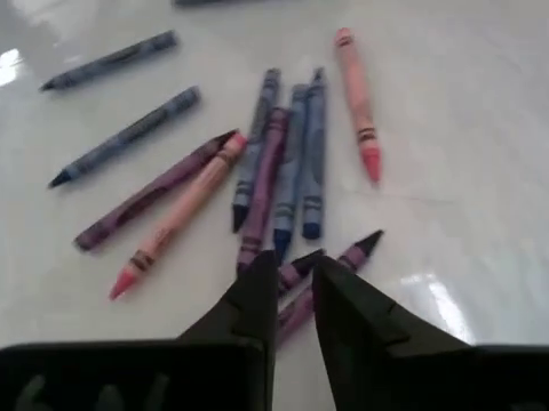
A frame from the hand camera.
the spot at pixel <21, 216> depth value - 196 mm
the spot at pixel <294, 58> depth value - 207 mm
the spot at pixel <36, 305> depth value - 169 mm
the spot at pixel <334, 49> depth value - 205 mm
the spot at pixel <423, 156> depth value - 165 mm
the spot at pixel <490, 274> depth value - 135 mm
